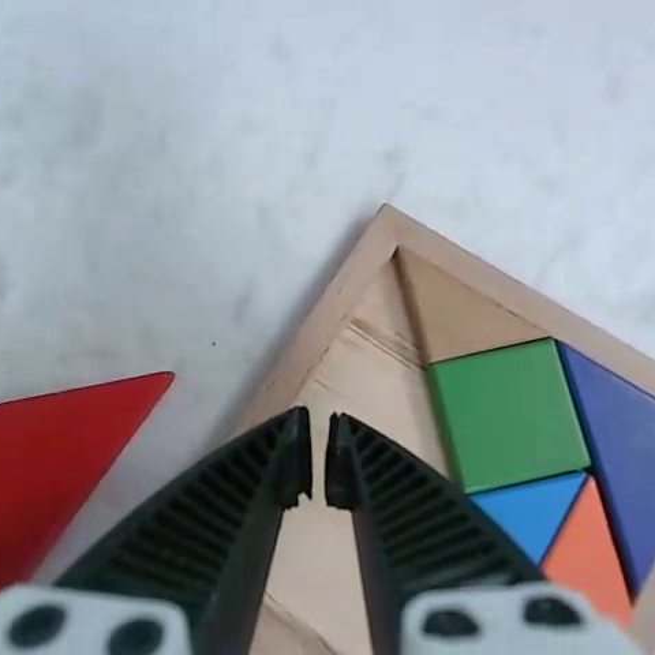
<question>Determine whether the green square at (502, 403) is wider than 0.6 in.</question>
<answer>yes</answer>
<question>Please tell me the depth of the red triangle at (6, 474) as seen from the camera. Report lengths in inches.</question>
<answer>That's 6.1 in.</answer>
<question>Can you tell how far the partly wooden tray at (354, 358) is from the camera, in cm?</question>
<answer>Roughly 16.7 cm.</answer>
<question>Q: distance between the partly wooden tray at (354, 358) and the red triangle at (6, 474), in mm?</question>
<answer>Just about 92 mm.</answer>
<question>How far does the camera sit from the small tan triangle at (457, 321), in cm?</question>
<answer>About 16.5 cm from the camera.</answer>
